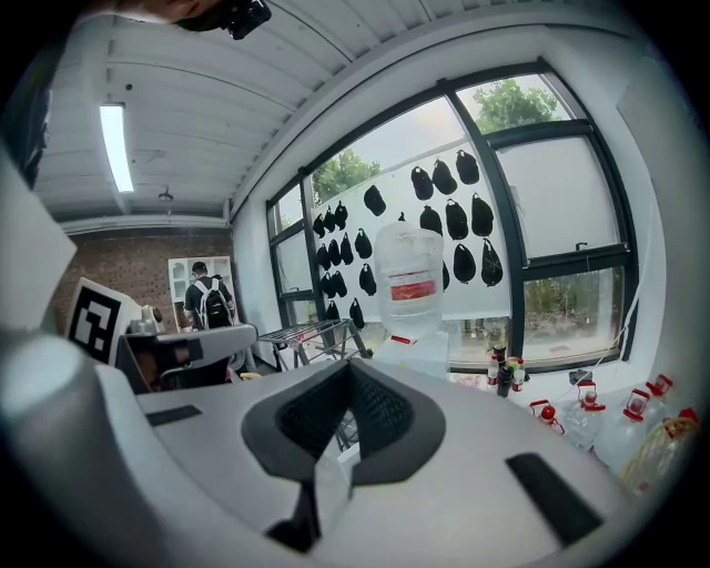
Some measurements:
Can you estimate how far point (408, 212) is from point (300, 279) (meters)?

Approximately 1.413 meters.

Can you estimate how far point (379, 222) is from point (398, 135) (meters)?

Approximately 0.746 meters.

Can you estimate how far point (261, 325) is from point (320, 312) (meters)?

Approximately 1.147 meters.

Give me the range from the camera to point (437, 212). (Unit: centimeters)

Approximately 102.1 centimeters.

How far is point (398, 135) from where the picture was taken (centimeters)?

Approximately 108.4 centimeters.

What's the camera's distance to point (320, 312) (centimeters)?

Approximately 172.2 centimeters.

